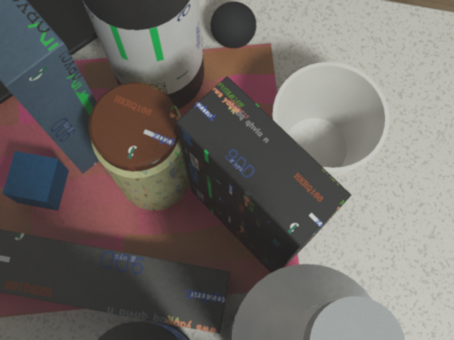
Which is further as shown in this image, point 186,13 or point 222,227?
point 222,227

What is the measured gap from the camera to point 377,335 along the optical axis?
7.67 inches

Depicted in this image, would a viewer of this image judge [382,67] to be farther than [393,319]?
Yes

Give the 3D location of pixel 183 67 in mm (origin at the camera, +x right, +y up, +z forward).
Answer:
(-33, 76, 464)

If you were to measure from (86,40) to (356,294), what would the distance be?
1.162 ft

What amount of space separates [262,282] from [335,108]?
234 millimetres

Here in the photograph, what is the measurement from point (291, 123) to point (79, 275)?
20.9 cm

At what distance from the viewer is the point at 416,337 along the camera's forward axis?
48.8 cm

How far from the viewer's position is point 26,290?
17.95 inches

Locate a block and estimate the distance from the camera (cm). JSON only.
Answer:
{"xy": [36, 180], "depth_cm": 48.1}

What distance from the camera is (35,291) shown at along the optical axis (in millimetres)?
456

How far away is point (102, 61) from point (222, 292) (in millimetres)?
231

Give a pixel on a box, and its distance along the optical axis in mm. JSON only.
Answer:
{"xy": [255, 176], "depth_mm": 337}

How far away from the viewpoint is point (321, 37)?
55.4 cm

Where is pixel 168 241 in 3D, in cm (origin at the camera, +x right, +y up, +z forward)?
(-4.7, -5.8, 50.5)

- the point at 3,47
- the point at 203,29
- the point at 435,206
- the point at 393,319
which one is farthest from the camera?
the point at 203,29

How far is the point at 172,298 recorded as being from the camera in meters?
0.455

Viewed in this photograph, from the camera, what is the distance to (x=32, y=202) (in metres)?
0.491

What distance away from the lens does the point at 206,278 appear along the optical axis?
458 mm
